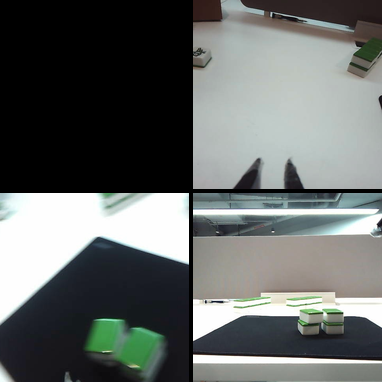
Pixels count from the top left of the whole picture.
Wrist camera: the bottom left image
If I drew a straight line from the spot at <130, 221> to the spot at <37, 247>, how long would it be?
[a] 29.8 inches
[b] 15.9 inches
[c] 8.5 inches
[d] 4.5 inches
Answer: [c] 8.5 inches
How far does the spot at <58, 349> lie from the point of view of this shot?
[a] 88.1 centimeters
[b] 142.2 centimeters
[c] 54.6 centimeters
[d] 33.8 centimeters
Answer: [d] 33.8 centimeters
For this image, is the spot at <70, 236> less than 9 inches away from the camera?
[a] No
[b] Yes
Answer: [a] No
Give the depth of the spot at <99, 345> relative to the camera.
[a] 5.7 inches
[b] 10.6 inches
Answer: [b] 10.6 inches
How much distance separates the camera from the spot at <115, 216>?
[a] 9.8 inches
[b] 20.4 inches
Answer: [b] 20.4 inches
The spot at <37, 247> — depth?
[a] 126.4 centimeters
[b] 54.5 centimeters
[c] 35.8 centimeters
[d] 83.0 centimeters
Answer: [b] 54.5 centimeters
